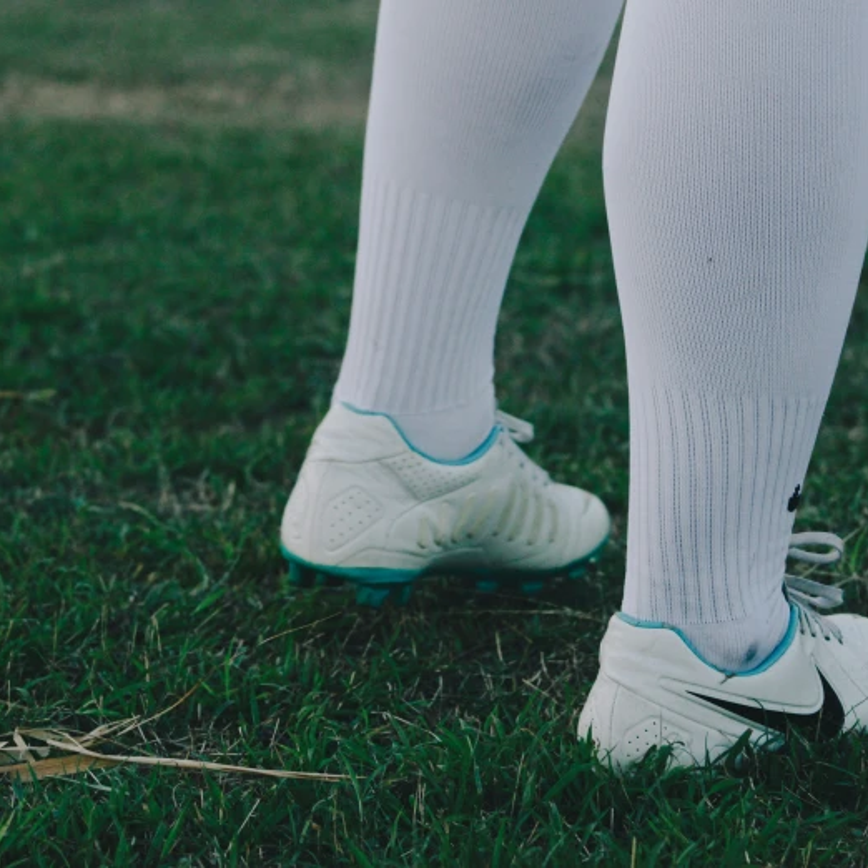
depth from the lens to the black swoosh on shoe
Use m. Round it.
around 1.4 m

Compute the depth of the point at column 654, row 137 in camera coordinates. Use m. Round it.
around 1.3 m

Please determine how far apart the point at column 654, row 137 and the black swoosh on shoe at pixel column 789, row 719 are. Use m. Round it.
around 0.4 m

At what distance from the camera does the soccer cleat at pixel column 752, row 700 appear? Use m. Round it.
around 1.4 m

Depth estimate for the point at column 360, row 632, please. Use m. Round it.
around 1.7 m

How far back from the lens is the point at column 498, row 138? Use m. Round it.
around 1.5 m

